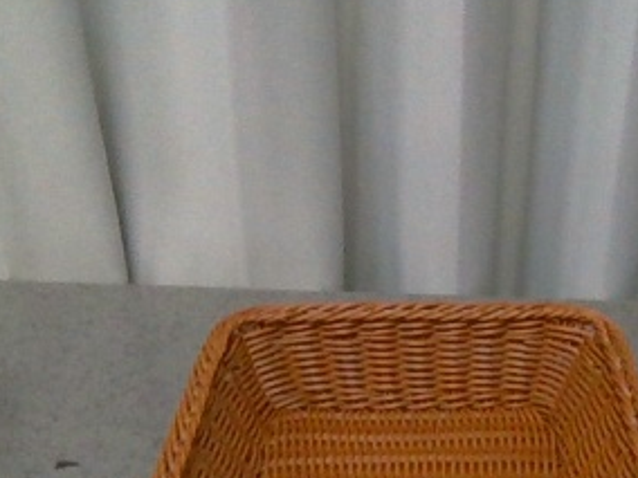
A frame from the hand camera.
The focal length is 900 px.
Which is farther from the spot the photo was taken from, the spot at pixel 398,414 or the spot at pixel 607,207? The spot at pixel 607,207.
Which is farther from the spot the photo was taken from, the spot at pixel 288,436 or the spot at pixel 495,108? The spot at pixel 495,108.
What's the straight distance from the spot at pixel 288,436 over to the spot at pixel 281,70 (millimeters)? ~255 millimeters.
